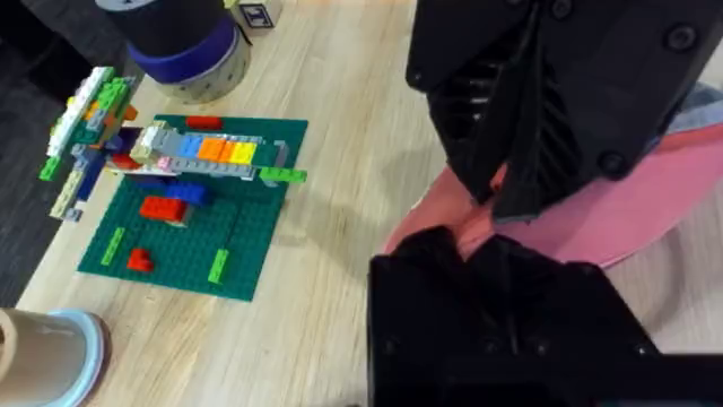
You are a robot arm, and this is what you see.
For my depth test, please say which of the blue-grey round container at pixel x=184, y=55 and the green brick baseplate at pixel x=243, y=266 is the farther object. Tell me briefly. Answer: The blue-grey round container is further.
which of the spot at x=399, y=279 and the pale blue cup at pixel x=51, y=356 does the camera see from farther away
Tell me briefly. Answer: The pale blue cup at pixel x=51, y=356 is deeper.
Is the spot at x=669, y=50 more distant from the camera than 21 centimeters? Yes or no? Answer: No.
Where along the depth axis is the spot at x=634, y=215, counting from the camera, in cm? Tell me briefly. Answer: Close to 20.3 centimeters.
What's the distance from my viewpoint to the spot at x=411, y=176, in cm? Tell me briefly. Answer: Its depth is about 31.3 centimeters.
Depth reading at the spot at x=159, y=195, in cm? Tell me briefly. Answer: Depth: 35.1 centimeters.
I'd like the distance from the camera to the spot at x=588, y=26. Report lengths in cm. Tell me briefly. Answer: Close to 11.1 centimeters.
